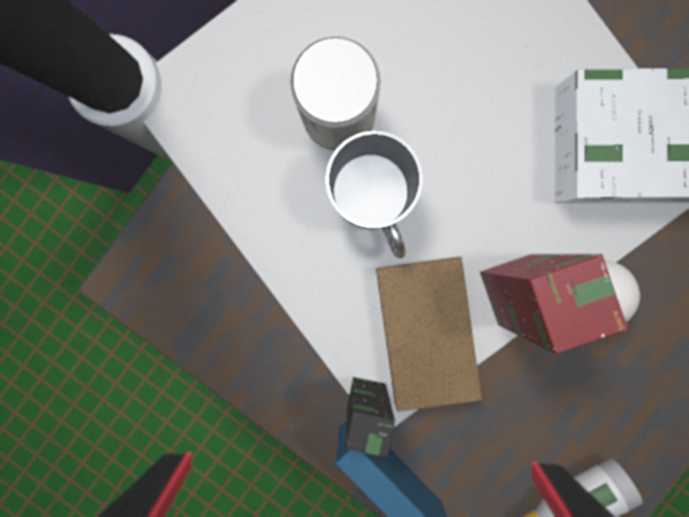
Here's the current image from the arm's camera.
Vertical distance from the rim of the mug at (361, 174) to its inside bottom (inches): 3.6
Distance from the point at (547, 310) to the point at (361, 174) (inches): 9.2
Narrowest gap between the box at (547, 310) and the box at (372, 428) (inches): 5.0
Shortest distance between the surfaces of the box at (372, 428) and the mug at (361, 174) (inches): 5.0
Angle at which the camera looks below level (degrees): 89
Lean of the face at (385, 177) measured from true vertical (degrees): 90
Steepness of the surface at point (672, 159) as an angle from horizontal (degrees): 0
